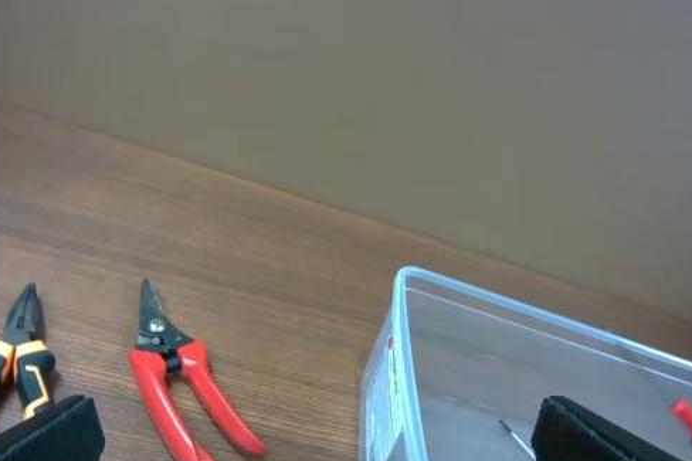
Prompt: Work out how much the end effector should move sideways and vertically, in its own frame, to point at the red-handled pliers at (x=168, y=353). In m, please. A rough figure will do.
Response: 0.10 meters left, 0.12 meters down

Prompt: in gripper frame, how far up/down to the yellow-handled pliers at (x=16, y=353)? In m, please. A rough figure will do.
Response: 0.09 meters down

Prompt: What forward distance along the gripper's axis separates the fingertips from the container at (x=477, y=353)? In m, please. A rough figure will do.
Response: about 0.21 meters

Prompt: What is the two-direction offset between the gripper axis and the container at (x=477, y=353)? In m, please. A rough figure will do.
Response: 0.12 meters right, 0.15 meters down

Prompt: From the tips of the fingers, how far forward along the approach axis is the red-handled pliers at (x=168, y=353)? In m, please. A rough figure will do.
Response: about 0.18 meters

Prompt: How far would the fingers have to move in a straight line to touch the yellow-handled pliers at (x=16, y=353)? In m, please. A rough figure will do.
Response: about 0.24 meters

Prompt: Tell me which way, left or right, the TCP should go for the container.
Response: right

